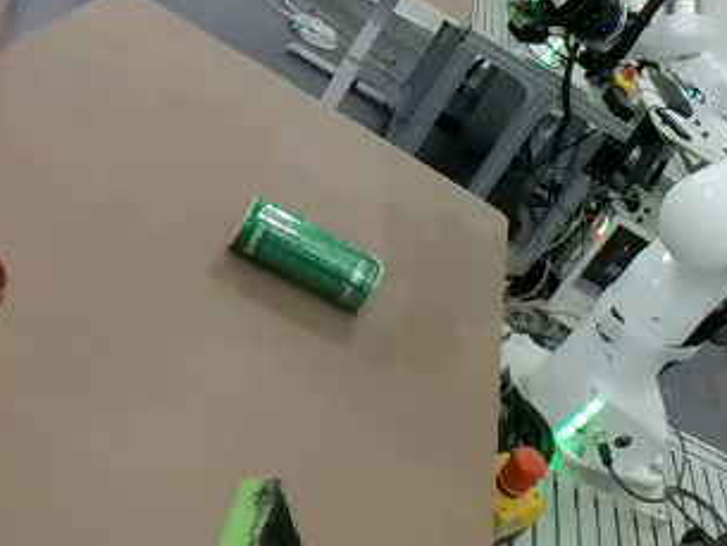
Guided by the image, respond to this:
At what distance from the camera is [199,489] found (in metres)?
0.548

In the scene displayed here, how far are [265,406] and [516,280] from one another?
2.345 m

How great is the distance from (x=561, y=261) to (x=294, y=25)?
5.132 feet

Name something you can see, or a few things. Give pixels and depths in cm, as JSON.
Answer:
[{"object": "green can", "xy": [306, 253], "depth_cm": 75.8}]

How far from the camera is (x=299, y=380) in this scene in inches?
26.79

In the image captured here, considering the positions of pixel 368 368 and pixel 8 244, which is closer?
pixel 8 244

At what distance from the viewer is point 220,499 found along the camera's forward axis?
548 mm

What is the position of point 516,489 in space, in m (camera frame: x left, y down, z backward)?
(-0.144, 0.212, -0.814)

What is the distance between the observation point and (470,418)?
75.3 cm

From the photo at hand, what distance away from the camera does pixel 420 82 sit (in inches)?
110.92

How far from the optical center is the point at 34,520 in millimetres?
464

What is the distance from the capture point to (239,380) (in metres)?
0.645

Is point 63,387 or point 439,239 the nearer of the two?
point 63,387

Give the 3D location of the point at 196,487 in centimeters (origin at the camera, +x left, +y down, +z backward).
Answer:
(11.0, 13.9, -54.6)

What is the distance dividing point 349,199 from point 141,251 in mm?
303

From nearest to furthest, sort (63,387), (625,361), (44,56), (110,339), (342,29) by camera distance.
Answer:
(63,387), (110,339), (44,56), (625,361), (342,29)

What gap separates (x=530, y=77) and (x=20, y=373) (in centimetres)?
199.7

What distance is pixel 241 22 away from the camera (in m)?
3.380
